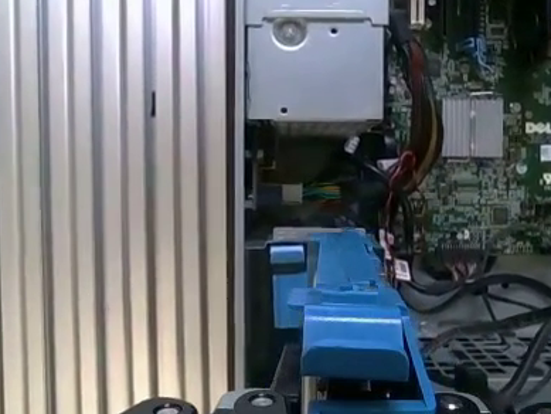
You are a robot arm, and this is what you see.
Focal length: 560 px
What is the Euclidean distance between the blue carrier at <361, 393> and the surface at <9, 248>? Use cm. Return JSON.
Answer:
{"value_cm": 37.9}
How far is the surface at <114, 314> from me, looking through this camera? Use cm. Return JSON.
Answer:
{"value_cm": 42.7}
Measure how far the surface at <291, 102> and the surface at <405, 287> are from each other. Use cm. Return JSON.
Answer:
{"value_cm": 21.0}
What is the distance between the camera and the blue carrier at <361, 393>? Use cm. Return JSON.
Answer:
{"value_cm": 11.2}
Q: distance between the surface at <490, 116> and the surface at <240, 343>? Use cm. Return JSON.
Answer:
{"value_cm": 24.9}
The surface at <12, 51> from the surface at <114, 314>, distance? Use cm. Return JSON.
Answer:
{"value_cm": 20.9}
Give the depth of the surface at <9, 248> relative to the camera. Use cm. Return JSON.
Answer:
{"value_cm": 42.4}
